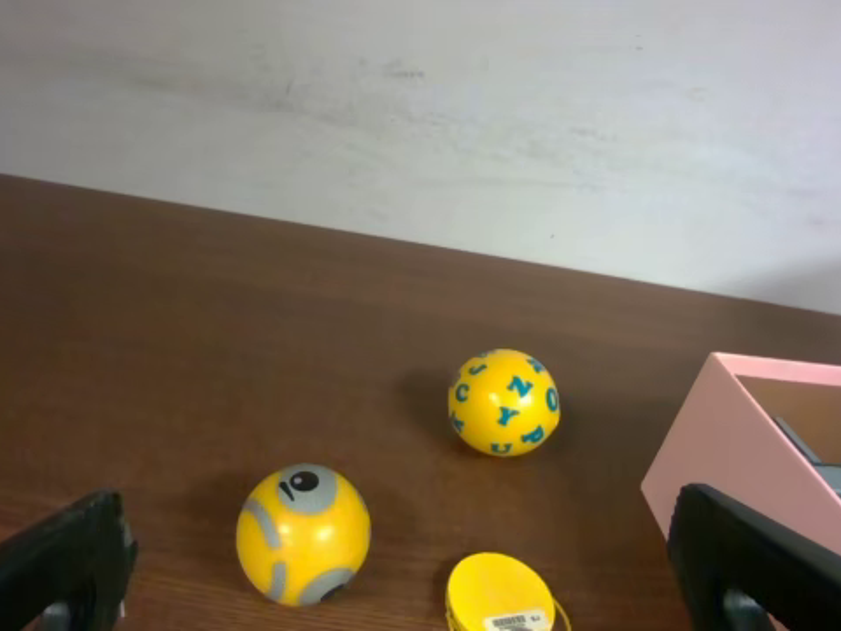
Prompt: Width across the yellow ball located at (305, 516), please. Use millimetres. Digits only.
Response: 56

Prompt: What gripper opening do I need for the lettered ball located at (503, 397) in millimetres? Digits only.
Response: 62

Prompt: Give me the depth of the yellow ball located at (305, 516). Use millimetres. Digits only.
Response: 227

